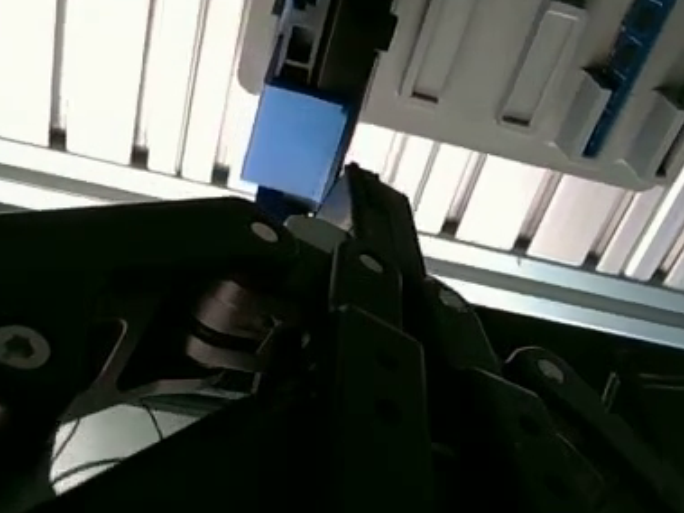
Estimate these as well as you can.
The depth of the point at (547, 49) minus the depth of the point at (181, 261) comes out to 206 mm.
Relative to the camera, the point at (415, 159) sits at a depth of 346 mm.
The point at (327, 217) appears at a camera distance of 153 mm.
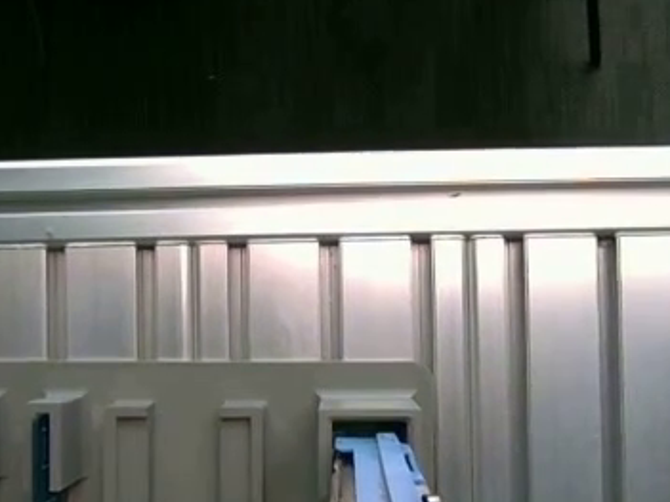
Relative to the camera, the point at (649, 403) sits at a depth of 320 mm.
The point at (344, 275) appears at a camera distance of 325 mm.
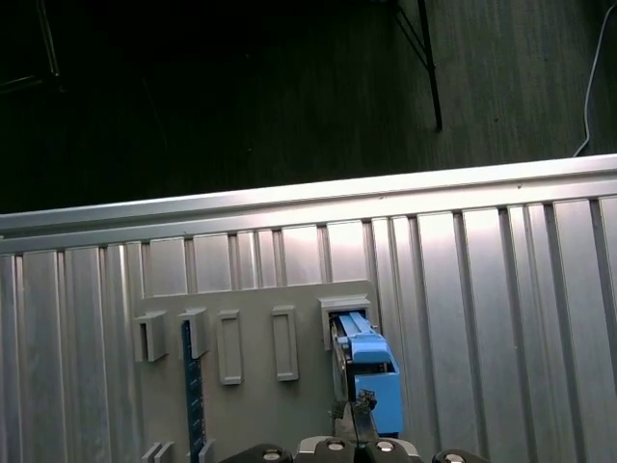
Relative to the camera, the point at (587, 82) sits at a depth of 1116 mm.
The point at (388, 122) appears at a camera distance of 1132 mm.
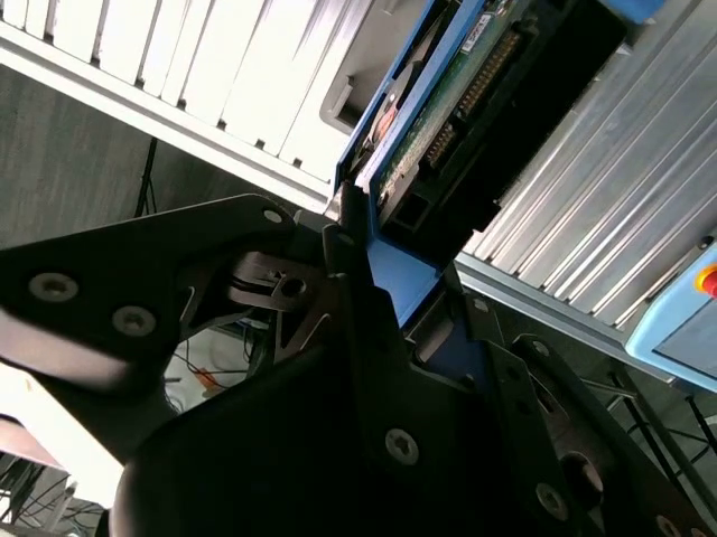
Relative to the camera, the point at (421, 261) sits at a depth of 127 mm.
The point at (283, 218) appears at a camera distance of 110 mm.
